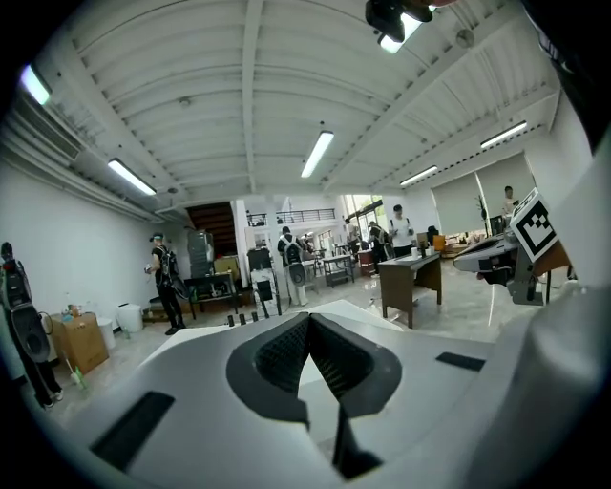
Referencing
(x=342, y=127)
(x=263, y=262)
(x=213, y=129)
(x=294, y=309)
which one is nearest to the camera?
(x=213, y=129)

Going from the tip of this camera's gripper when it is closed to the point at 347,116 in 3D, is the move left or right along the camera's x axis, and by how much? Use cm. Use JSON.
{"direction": "right", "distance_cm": 54.0}

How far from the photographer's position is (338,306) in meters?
1.162

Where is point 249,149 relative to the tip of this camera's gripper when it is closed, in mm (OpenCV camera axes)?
(-874, -1444, 1739)

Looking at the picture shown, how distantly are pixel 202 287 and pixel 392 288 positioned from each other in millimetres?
3655

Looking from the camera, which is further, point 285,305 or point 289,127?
point 285,305

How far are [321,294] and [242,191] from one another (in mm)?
3006

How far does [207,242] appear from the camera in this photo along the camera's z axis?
10.358ft

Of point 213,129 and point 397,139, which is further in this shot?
point 397,139

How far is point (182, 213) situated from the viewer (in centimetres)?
312.1

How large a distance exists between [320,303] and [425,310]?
176.2 cm

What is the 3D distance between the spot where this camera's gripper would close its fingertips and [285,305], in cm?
299.6

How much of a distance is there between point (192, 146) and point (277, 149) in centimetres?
136.0

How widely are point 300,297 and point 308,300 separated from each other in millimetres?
284

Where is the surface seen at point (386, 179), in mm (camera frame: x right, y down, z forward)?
(2305, -1881, 3761)

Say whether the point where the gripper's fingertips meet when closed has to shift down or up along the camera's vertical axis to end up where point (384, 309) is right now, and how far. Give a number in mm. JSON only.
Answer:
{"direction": "down", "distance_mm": 807}

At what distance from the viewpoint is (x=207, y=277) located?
243.5 centimetres

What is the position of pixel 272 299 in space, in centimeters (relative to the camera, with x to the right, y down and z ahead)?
(-72.4, 116.4, 280.7)

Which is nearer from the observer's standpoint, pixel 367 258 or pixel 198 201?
pixel 198 201

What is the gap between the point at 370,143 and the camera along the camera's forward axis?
2.010m

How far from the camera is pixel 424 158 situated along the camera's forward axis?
256.6 centimetres

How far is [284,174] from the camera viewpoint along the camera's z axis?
3091mm

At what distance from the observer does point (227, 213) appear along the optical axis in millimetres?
3764

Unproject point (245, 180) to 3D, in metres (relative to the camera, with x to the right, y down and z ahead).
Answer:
(-1.406, -1.403, 2.986)

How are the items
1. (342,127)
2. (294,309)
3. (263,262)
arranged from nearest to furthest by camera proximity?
(342,127), (294,309), (263,262)

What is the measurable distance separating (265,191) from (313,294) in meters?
2.717

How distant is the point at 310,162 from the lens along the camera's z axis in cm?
224.6
